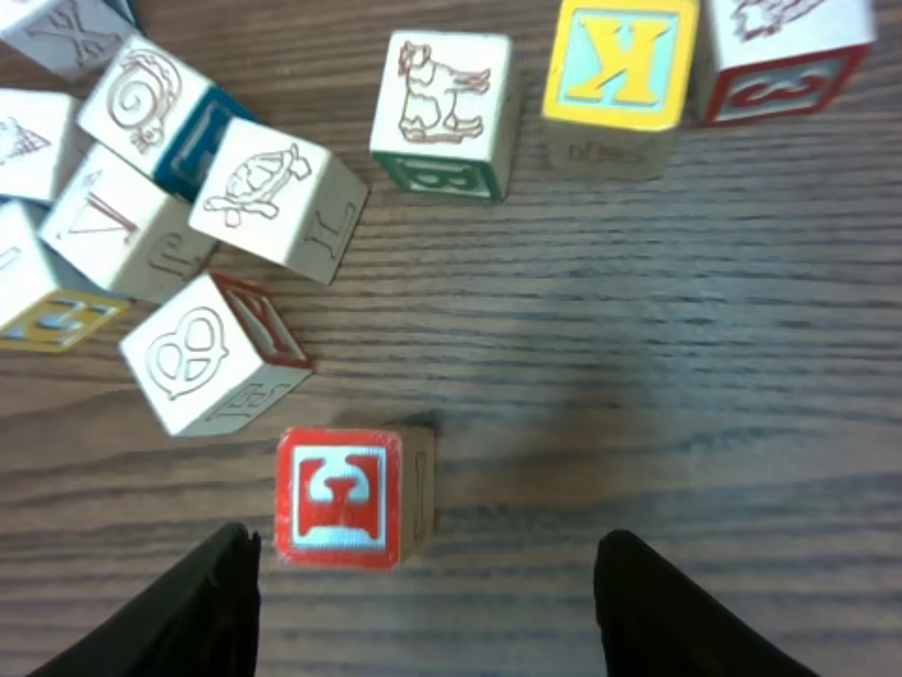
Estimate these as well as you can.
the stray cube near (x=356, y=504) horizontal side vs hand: left
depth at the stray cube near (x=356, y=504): 13.3 cm
